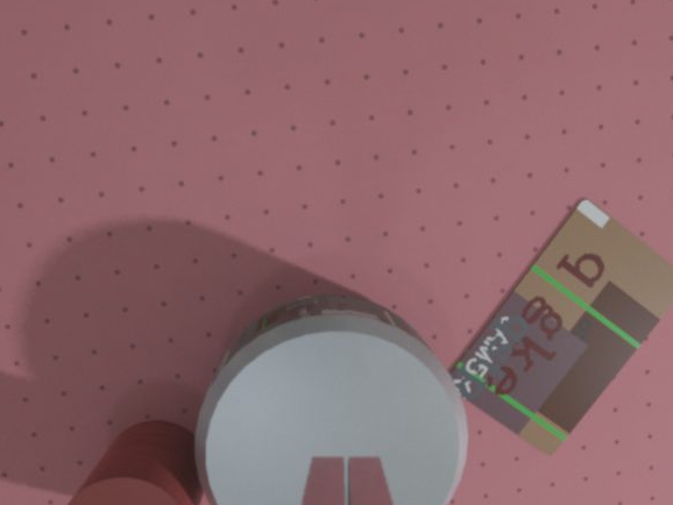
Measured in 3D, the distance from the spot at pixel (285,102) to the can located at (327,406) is 10 cm.
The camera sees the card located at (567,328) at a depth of 18 cm.
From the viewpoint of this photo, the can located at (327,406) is 15 cm away.
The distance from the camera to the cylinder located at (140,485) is 14 cm.
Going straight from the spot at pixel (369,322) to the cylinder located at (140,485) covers 8 cm.
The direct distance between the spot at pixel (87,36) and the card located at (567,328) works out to 20 cm.
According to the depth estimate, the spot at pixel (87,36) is 16 cm from the camera.
